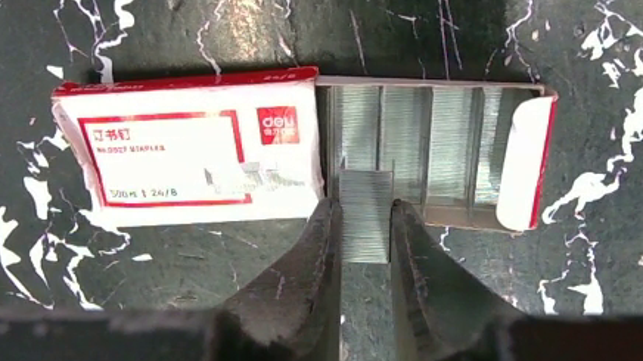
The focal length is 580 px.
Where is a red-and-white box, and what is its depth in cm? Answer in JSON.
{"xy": [189, 149], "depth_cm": 14.9}
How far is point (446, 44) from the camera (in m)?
0.146
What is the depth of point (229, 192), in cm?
15.4
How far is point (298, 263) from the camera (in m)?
0.102
